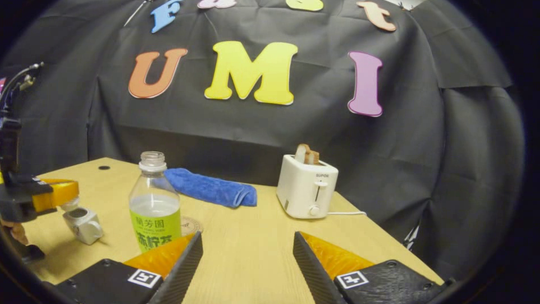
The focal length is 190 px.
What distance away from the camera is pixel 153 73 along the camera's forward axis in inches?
27.42

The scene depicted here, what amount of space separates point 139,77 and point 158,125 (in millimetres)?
359

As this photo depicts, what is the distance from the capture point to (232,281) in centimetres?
20.7

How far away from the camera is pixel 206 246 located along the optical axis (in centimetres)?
28.9

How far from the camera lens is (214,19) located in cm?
66.4

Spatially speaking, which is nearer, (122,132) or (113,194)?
(113,194)

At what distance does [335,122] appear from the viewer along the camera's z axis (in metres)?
0.640

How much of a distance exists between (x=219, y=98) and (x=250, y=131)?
19.6cm

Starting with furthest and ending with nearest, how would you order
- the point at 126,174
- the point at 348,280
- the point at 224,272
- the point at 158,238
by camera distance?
the point at 126,174 > the point at 224,272 > the point at 158,238 > the point at 348,280

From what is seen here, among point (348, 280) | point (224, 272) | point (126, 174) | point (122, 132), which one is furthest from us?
point (122, 132)

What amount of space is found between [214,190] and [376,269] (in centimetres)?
50.3

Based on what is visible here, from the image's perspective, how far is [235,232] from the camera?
0.359 metres

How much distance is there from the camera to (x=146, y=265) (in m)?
0.070

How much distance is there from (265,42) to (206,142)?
0.541 metres

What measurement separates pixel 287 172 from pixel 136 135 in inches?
28.46

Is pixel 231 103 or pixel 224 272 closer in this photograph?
pixel 224 272

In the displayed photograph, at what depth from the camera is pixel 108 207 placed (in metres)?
0.301

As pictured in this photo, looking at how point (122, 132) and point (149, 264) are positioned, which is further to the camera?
point (122, 132)

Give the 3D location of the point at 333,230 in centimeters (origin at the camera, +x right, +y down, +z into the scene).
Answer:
(16.8, 22.4, 41.5)

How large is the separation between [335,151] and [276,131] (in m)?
0.235

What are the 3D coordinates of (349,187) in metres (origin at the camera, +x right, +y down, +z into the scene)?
(0.319, 0.155, 0.673)

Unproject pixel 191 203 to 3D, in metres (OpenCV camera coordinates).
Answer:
(-0.218, 0.163, 0.463)

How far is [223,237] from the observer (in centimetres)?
33.2
